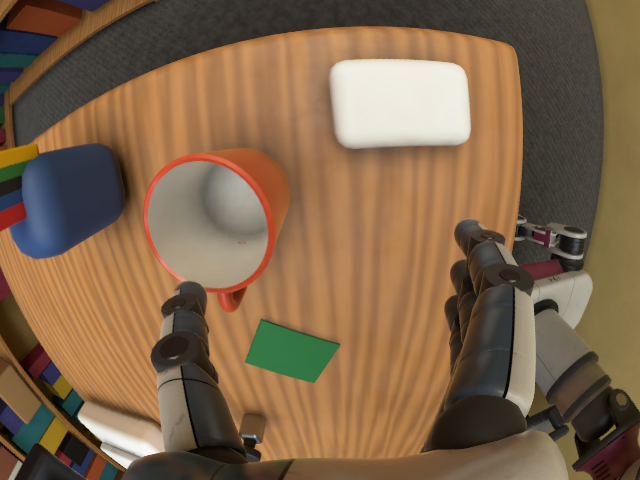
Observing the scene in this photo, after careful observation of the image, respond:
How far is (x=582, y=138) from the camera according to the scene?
32.28 inches

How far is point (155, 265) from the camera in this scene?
26.7cm

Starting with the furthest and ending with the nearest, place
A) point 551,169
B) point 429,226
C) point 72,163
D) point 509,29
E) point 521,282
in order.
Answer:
1. point 551,169
2. point 509,29
3. point 429,226
4. point 72,163
5. point 521,282

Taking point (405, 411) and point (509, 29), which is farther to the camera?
point (509, 29)

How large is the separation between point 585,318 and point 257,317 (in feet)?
6.563

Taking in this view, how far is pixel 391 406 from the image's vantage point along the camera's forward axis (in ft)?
1.195

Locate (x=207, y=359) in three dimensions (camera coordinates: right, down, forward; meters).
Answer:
(-0.043, 0.046, 0.088)

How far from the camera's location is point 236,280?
16.8cm

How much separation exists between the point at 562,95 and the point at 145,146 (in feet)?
5.132

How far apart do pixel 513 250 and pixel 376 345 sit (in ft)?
3.828

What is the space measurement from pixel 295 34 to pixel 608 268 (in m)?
1.879

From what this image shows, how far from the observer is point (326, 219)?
24.5cm

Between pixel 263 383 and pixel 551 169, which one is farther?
pixel 551 169

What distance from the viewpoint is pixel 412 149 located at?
21.8 cm

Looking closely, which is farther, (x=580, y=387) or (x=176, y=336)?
(x=580, y=387)

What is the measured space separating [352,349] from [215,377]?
24.8 cm

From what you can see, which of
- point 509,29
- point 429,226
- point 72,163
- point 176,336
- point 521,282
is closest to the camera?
point 521,282

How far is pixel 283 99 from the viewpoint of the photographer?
0.203m

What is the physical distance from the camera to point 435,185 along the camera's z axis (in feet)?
0.755

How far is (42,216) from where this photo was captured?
118 mm

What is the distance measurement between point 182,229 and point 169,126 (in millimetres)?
108

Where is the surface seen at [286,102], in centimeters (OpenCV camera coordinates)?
(-2.9, -11.7, 20.4)

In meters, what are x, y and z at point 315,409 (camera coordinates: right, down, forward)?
(-0.007, 0.271, 0.365)
